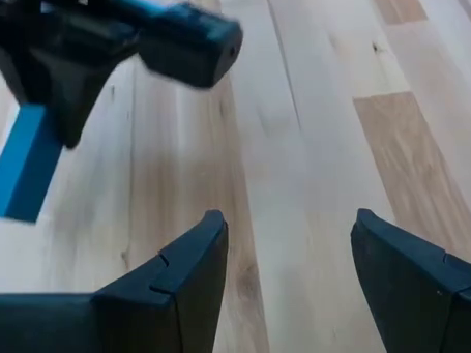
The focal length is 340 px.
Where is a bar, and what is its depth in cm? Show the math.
Pixel: (22, 175)
Endpoints: (5, 217), (49, 110)
Size in pixels = √((49 − 5)² + (217 − 110)²) = 116 px
Actual size ≈ 6.0 cm
Distance = focal length × actual size ÷ size in pixels = 340 × 6.0 ÷ 116 = 17.6 cm
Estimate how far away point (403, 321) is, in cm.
7.5
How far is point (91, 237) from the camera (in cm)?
20.6
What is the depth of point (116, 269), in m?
0.196
